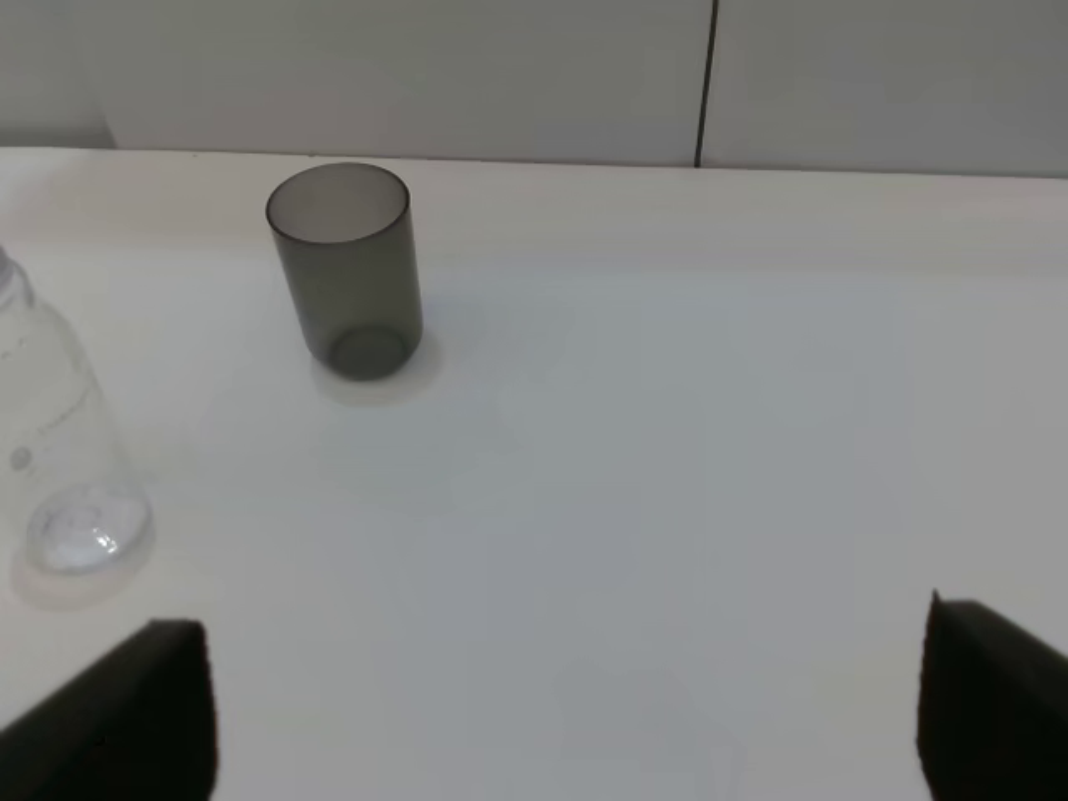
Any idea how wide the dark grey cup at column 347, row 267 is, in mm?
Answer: Just about 62 mm.
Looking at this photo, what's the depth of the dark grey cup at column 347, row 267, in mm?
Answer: Looks like 462 mm.
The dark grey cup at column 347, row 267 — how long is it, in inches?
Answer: Best guess, 4.2 in.
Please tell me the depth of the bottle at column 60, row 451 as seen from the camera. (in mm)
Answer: About 404 mm from the camera.
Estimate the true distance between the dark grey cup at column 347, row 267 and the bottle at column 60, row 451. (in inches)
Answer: Approximately 5.6 in.
